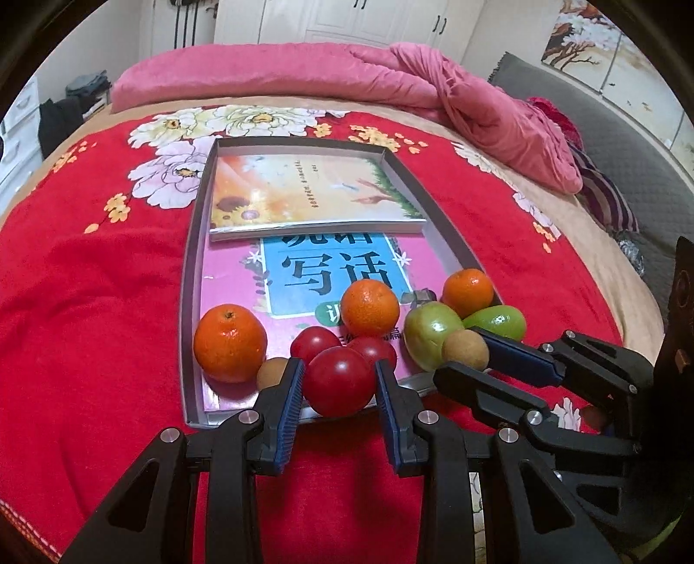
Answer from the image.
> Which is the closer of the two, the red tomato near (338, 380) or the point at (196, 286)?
red tomato near (338, 380)
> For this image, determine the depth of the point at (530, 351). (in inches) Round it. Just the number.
4
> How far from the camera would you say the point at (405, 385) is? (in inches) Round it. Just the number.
6
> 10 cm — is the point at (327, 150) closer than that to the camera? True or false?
false
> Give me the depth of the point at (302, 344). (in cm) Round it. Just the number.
14
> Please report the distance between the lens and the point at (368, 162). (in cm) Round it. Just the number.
32
